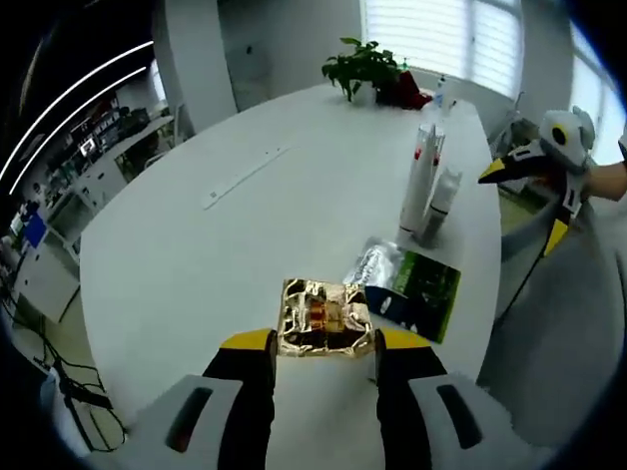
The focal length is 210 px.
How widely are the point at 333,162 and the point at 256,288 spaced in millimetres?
350

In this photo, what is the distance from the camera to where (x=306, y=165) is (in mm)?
492

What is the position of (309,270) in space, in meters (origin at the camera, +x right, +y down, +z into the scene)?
(-0.007, 0.052, 0.303)

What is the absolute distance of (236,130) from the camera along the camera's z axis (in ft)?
2.474

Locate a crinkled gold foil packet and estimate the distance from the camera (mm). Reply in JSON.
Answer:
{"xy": [325, 317], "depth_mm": 125}

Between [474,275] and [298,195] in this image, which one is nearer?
[474,275]

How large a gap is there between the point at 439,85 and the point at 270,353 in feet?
5.450

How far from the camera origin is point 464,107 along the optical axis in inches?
38.11

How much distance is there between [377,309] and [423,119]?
2.744 feet

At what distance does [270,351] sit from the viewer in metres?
0.086

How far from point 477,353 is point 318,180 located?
17.08 inches

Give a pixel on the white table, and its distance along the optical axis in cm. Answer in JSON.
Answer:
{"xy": [185, 264], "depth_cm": 32.9}

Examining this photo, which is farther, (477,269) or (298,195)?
(298,195)

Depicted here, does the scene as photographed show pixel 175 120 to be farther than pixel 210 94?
No

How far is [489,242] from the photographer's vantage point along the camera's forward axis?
0.959ft

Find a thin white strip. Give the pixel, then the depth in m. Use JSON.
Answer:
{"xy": [245, 175], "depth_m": 0.495}

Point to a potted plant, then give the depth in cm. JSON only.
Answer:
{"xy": [364, 67], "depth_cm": 66.5}

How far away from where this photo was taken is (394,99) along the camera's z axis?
2.736 feet

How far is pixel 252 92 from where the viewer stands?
266.6 cm

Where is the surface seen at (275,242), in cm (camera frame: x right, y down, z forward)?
(-6.3, 1.3, 34.4)

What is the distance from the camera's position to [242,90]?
2696 millimetres
